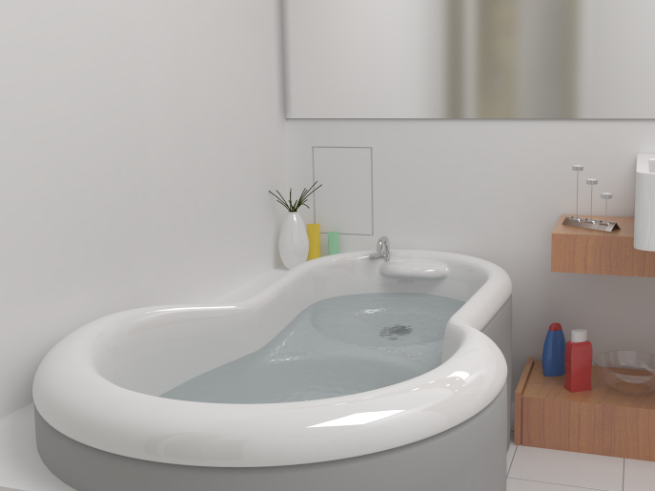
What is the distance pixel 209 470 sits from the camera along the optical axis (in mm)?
1413

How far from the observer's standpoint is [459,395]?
1550 millimetres

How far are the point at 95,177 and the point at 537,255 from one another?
1.59 m

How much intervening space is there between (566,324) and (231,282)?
3.91ft

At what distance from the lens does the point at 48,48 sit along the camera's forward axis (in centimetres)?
193

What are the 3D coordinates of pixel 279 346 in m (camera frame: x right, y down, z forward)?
(-0.14, 0.29, 2.47)

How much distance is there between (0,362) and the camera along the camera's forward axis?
1851 mm

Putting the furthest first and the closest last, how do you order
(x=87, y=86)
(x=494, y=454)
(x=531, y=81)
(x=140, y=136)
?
1. (x=531, y=81)
2. (x=140, y=136)
3. (x=87, y=86)
4. (x=494, y=454)

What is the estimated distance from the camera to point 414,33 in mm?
2970

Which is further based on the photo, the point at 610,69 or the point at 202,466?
the point at 610,69

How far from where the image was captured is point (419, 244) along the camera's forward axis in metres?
3.13

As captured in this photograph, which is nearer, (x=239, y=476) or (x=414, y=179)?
(x=239, y=476)

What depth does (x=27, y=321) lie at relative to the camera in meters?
1.92

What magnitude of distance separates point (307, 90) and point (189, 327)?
49.2 inches

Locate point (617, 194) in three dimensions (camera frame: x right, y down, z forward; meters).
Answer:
(0.99, -0.17, 2.85)

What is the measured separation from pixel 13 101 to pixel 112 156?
0.38m

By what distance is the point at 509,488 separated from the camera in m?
2.49

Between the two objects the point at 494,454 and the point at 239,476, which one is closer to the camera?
the point at 239,476

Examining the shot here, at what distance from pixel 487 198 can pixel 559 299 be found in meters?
0.44

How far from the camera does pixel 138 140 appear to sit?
2290mm

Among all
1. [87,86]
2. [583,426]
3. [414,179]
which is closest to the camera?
[87,86]

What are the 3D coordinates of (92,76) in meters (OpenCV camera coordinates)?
(-0.58, -0.42, 2.08)

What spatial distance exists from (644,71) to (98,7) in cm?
173
